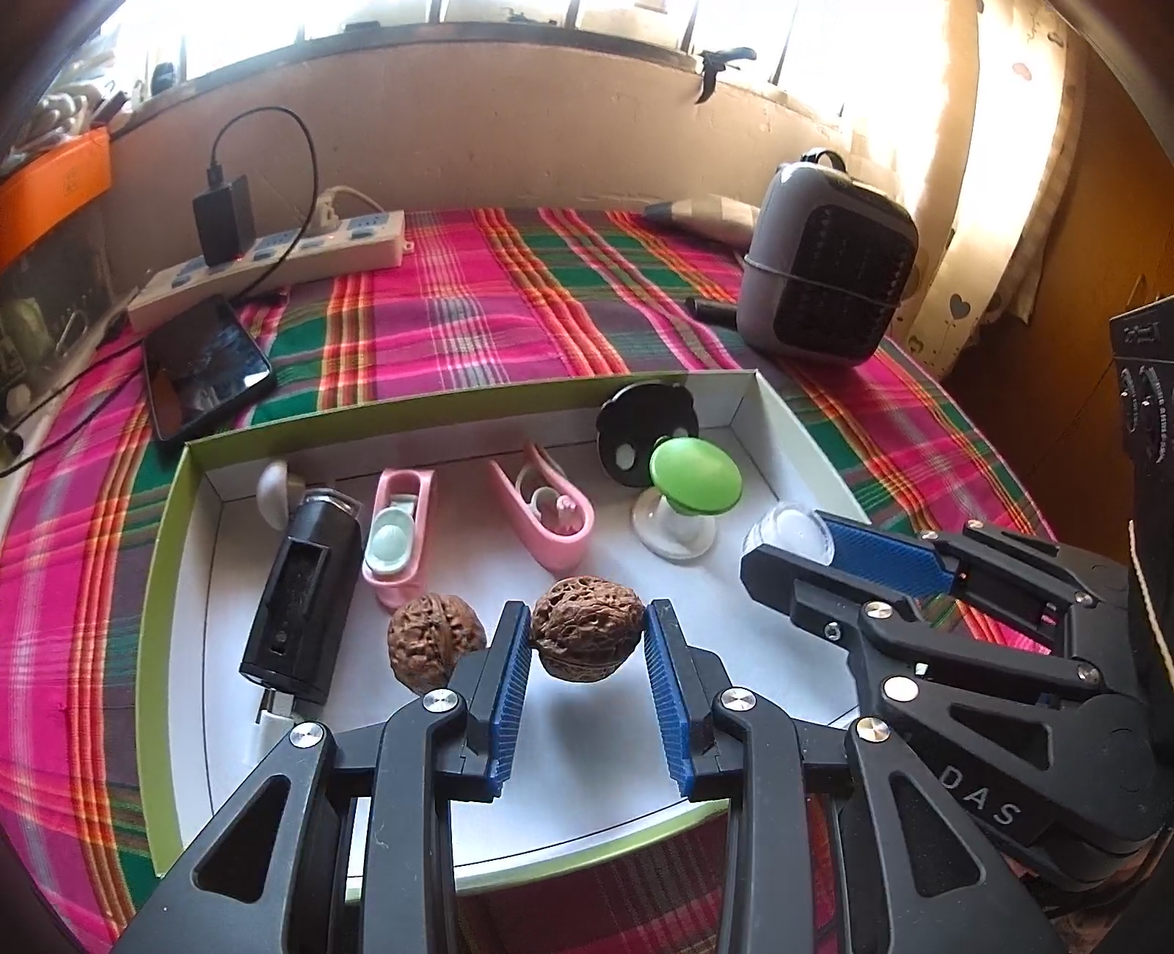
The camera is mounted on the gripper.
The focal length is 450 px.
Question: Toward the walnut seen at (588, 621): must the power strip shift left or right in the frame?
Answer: right

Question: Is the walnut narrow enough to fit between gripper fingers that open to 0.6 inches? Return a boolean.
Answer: false

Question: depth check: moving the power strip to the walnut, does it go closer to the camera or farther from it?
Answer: closer

